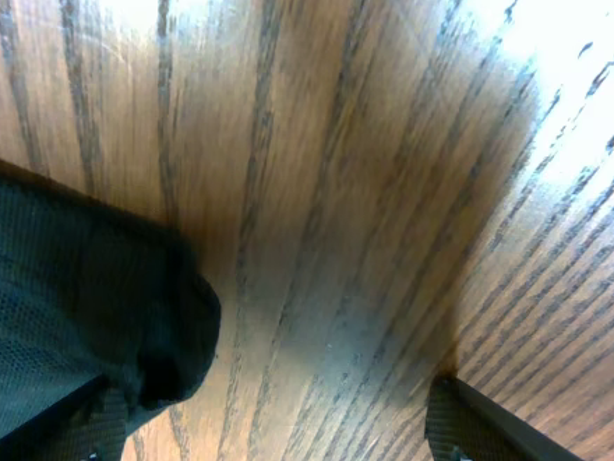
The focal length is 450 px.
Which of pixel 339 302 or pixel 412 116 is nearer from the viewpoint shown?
pixel 412 116

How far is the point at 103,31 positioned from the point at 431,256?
2.19 inches

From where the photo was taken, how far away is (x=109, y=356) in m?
0.08

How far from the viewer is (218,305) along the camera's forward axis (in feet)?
0.27

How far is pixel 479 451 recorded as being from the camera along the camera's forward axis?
74 millimetres

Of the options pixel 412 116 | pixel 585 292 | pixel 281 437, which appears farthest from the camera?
pixel 281 437

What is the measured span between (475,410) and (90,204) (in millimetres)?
70

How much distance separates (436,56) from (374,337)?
0.171 ft

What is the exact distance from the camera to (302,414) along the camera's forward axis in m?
0.10

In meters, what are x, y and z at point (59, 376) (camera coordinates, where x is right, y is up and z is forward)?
(-0.051, -0.030, 0.089)

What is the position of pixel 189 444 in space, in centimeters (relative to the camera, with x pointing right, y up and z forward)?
(-3.1, -5.6, 11.6)

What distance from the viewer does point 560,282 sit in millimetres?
77

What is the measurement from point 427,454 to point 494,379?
0.04 metres

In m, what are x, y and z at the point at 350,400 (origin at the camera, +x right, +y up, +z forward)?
(0.010, -0.037, 0.101)

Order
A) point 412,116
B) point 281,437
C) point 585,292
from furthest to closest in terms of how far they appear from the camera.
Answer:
point 281,437
point 585,292
point 412,116

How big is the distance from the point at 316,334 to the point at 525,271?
0.123 feet

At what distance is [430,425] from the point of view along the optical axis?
97 mm

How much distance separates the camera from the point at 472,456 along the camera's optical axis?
77 mm

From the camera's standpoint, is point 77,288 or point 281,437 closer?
point 77,288

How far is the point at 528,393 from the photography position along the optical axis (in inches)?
3.85

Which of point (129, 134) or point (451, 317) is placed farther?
point (451, 317)

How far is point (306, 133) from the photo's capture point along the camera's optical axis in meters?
0.06
